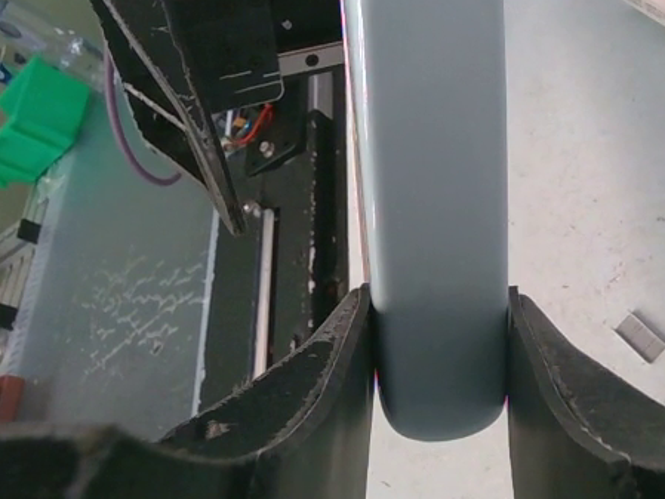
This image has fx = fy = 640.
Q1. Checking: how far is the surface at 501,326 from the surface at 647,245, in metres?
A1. approximately 0.227 metres

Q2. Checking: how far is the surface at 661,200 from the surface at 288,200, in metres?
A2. approximately 0.316 metres

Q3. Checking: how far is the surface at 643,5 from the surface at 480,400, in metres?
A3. approximately 0.317 metres

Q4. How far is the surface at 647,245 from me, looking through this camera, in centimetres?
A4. approximately 31.0 centimetres

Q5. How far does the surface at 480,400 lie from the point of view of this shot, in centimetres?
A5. approximately 12.9 centimetres

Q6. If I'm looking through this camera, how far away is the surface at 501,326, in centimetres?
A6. approximately 12.4 centimetres

